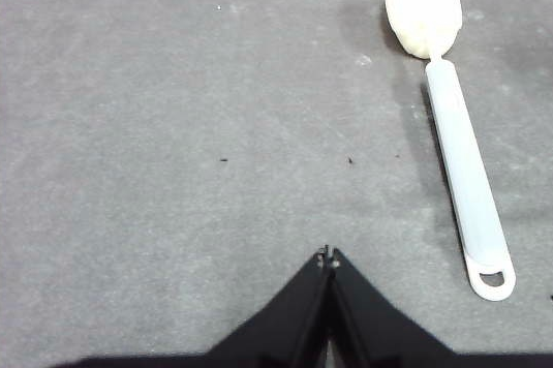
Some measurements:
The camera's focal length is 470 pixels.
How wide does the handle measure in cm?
~2 centimeters
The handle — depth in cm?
~22 centimeters
